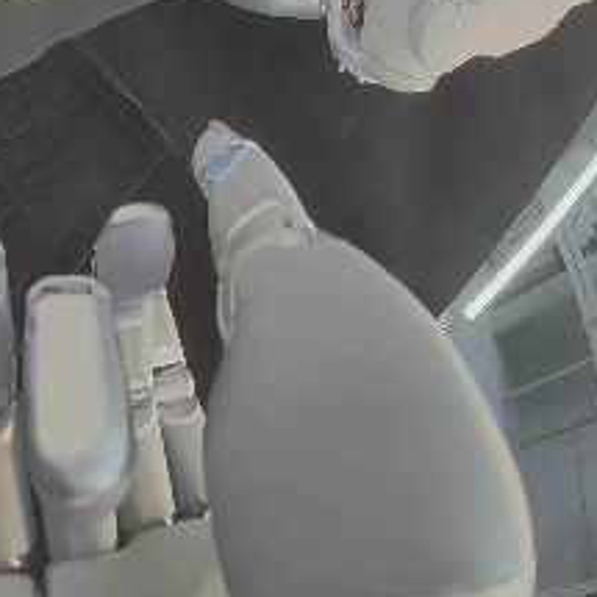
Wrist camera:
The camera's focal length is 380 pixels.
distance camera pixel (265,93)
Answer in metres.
0.924 m
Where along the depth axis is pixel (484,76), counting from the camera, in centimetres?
96.5 cm
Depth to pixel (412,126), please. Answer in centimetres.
102.2 cm
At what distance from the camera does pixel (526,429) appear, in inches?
101.8 in
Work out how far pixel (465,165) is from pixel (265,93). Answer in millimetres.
639 mm
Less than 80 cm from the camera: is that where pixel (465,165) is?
no
